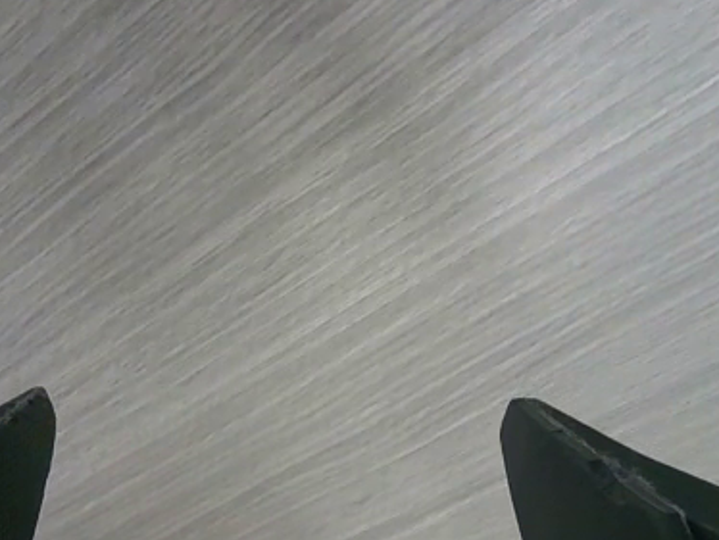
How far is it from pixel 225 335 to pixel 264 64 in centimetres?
10.4

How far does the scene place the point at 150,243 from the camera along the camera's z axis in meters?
0.28

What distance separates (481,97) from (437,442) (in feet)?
0.45

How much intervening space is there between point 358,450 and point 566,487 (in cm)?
19.9

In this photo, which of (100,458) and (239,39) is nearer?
(239,39)

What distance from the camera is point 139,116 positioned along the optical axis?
0.26m

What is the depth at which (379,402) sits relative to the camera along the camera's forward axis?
299mm

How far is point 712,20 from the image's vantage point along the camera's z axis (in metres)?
0.24

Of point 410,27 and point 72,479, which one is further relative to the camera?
point 72,479

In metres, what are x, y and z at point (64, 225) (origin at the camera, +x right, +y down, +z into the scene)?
(-0.110, -0.016, 0.274)

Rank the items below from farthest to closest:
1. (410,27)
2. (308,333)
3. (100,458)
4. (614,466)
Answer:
(100,458), (308,333), (410,27), (614,466)

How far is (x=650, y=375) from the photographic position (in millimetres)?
288

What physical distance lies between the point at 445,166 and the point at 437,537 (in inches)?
6.56

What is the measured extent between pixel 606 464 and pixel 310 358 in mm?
194

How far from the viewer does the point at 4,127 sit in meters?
0.26

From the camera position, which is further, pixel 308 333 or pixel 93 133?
pixel 308 333

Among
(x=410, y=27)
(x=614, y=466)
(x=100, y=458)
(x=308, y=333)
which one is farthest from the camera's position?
(x=100, y=458)

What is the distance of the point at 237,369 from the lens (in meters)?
0.30

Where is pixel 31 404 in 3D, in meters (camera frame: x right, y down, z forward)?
(-0.060, 0.024, 0.132)

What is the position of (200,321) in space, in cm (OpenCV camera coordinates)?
(-6.2, 2.0, 28.8)

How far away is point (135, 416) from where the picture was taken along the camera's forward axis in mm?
308

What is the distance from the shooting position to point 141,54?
0.25 m

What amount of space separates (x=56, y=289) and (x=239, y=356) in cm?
7.6
